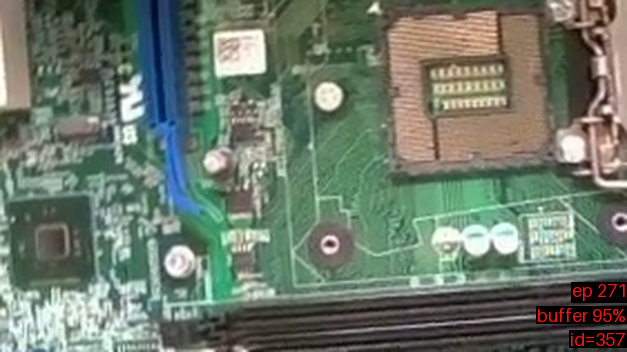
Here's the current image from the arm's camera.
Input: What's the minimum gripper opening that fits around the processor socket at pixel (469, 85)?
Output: Probably around 4.0cm.
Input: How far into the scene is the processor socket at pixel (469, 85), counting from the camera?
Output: About 22.8cm.
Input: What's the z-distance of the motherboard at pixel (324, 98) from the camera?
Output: Depth: 22.6cm.
